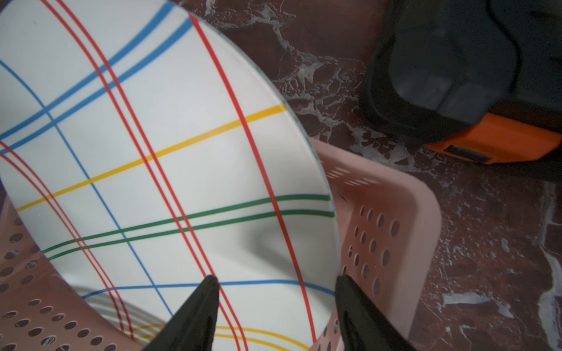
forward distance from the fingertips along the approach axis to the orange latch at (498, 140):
0.038 metres.
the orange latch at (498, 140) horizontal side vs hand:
Right.
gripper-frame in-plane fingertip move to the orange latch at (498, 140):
Right 0.116 metres, then up 0.056 metres.
